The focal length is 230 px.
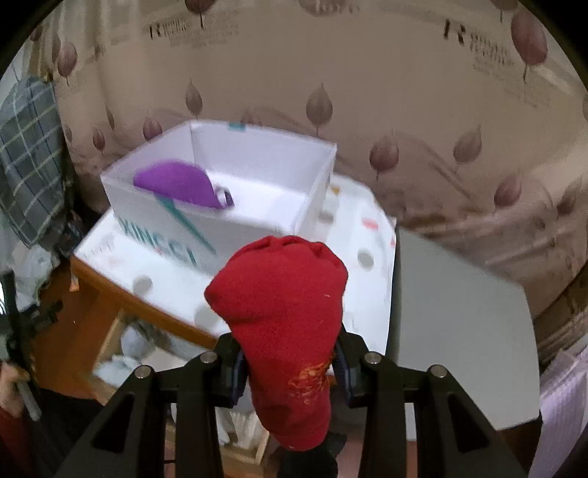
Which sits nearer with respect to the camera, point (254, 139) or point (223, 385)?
point (223, 385)

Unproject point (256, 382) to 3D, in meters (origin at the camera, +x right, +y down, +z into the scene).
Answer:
(-0.015, 0.055, 0.086)

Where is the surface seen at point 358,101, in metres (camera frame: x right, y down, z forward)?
(0.122, -0.276, 0.328)

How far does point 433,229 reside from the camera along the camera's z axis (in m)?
0.422

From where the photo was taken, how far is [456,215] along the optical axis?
0.386 meters

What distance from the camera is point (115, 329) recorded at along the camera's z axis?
1.142 ft

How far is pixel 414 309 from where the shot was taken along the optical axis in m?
0.320

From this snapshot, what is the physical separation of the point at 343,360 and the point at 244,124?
0.511 meters

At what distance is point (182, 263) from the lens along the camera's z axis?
28.9 centimetres

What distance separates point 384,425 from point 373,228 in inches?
14.66

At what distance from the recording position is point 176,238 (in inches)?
9.81

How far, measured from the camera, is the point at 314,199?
0.254m

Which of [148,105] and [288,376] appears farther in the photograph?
[148,105]

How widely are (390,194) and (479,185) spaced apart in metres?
0.215

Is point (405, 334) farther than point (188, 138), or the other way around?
point (188, 138)

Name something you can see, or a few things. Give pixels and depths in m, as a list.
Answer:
- white box (257, 173): 0.415 m
- purple garment (176, 182): 0.299 m
- open wooden drawer (110, 346): 0.331 m

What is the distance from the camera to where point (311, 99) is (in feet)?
1.173

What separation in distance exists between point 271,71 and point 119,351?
658mm
